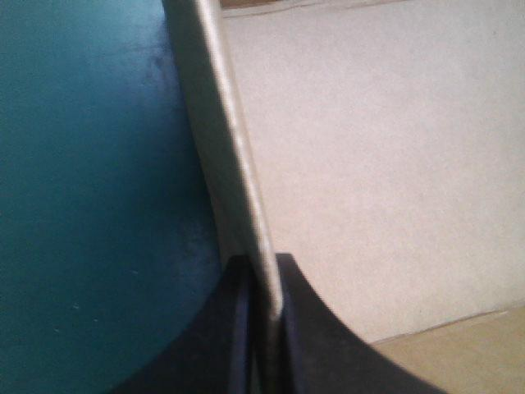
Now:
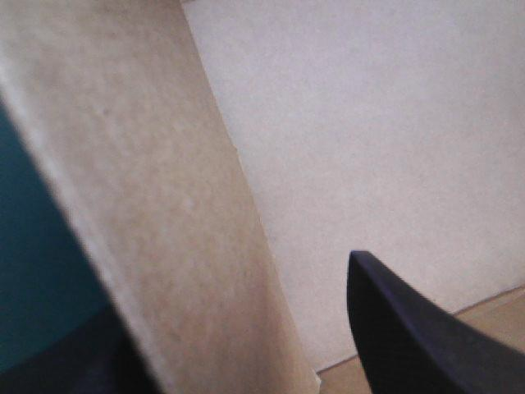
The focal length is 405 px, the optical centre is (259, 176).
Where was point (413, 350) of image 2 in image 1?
on the gripper
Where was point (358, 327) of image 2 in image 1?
on the gripper
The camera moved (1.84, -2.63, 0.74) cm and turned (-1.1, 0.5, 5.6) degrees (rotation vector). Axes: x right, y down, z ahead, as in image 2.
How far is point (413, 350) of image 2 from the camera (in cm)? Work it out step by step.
In image 1: it moves with the camera, so can't triangulate
Depth by eye: about 7.4 cm
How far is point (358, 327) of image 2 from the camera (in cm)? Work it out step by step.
In image 1: it moves with the camera, so can't triangulate
Depth by eye: about 10.8 cm
